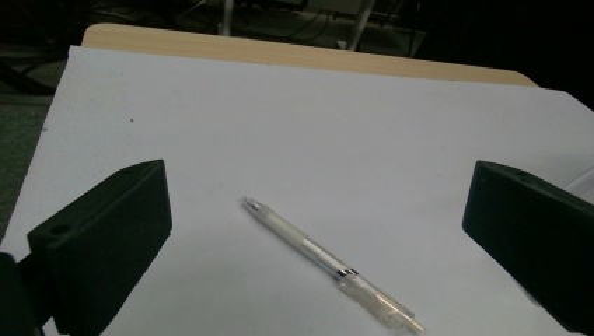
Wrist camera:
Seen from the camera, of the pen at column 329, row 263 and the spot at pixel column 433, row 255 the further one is the spot at pixel column 433, row 255.
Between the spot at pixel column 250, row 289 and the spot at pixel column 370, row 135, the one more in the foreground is the spot at pixel column 250, row 289.
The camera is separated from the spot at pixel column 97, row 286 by 0.060 meters.
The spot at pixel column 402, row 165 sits 0.308 meters from the camera.
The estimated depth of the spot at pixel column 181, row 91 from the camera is 0.297 meters.
